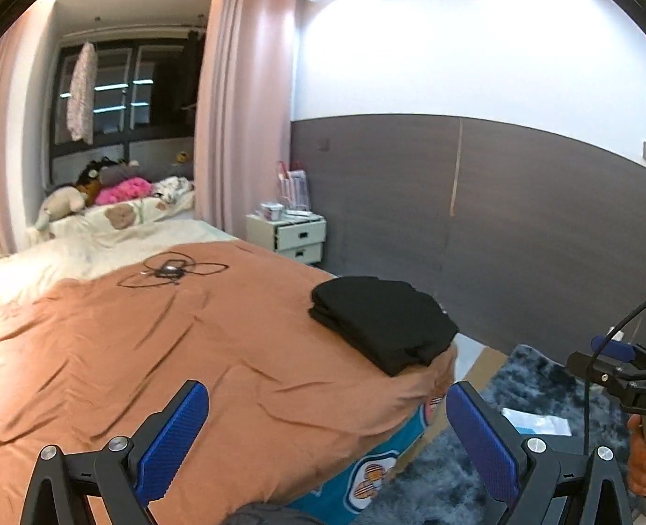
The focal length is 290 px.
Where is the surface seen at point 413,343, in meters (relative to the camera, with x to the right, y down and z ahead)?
(0.179, 0.156, 0.540)

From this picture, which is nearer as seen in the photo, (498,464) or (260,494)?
(498,464)

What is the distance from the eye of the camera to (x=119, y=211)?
4.571ft

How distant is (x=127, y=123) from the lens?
6.044 ft

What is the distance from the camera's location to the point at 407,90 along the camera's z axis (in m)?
1.385

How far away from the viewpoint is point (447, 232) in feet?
4.586

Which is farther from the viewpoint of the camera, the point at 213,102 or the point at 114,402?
the point at 213,102

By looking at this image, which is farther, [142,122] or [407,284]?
[142,122]

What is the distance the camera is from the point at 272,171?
1944 millimetres

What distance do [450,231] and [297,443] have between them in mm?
1302

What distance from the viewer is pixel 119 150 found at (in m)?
1.862

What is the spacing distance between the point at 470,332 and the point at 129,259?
65.79 inches

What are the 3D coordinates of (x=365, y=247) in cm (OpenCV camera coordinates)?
(26.3, -9.6, 178.8)

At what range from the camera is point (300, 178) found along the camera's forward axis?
1984mm

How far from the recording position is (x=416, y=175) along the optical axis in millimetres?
1466

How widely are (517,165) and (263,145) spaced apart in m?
1.537

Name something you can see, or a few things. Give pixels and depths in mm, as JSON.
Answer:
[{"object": "rust-orange bedspread", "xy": [181, 339], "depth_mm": 596}]

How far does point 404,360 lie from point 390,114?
1448 mm
